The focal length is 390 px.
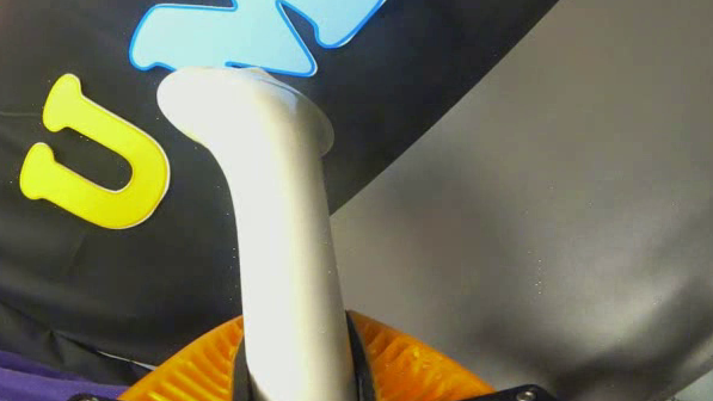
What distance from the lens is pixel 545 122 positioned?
240 mm

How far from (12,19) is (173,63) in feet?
1.130

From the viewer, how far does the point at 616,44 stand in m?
0.207

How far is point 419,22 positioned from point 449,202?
1.403 feet

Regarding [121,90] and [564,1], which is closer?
[564,1]

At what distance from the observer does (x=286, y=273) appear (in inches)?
4.50

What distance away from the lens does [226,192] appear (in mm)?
716

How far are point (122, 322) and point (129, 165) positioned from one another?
0.530 meters

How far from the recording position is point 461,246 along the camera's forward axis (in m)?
0.258

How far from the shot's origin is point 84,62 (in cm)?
50.3

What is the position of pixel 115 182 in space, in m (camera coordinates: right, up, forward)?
(-0.463, 0.028, 0.655)

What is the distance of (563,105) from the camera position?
0.232 metres

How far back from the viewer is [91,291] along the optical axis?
0.774m

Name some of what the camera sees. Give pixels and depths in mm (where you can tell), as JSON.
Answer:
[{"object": "grey panel", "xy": [624, 204], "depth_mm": 183}, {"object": "white garment steamer", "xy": [277, 240]}]

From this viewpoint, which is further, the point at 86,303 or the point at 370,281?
the point at 86,303

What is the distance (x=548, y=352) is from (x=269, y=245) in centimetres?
17.2

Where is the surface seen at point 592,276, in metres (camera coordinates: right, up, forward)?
(0.130, -0.052, 0.183)

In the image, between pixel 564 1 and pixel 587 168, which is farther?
pixel 564 1
